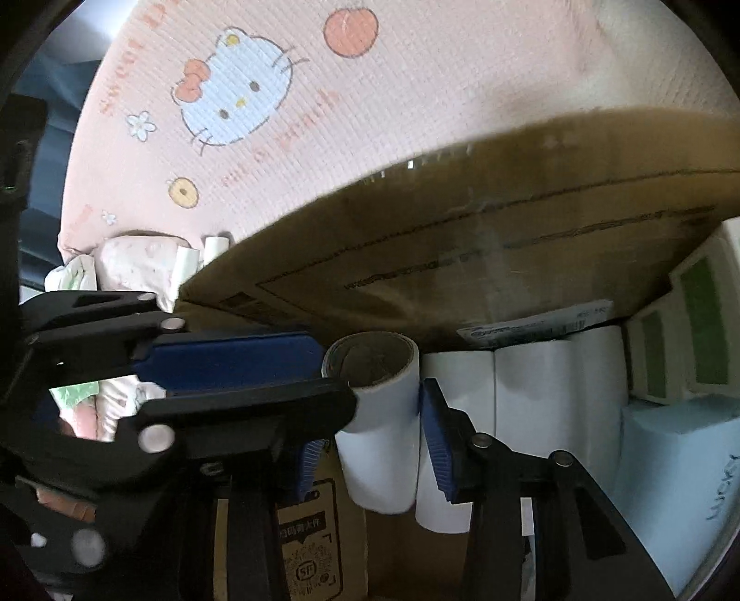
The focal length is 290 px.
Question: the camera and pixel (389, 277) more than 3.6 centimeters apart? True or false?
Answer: true

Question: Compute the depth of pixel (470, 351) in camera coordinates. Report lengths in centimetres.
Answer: 14.2

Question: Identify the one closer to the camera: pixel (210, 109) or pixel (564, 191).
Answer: pixel (564, 191)

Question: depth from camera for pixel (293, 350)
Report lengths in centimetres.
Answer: 8.3

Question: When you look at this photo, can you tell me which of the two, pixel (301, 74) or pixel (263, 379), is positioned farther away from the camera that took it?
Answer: pixel (301, 74)

